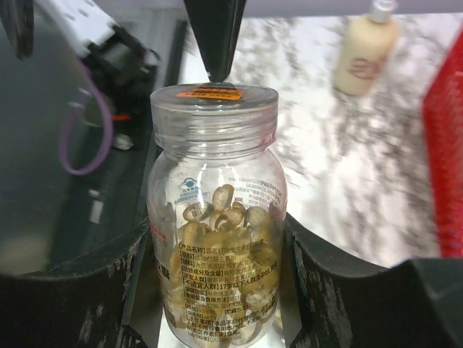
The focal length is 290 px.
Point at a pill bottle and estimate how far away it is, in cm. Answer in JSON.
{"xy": [215, 201], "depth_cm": 8.0}
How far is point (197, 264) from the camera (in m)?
0.085
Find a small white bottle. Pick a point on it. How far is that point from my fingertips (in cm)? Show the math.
Where the fingertips would meet: at (221, 213), depth: about 14.9 cm
Small white bottle: at (372, 35), depth: about 42.2 cm
Ahead = object depth - fingertip depth = 42.2 - 14.9 = 27.3 cm
Right of the fingertips: about 21.5 cm
Down from the fingertips: about -22.9 cm
Distance = sqrt(ahead^2 + right^2 + down^2) = sqrt(27.3^2 + 21.5^2 + (-22.9)^2) = 41.6 cm
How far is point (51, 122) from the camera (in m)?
0.537
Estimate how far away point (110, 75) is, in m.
0.428
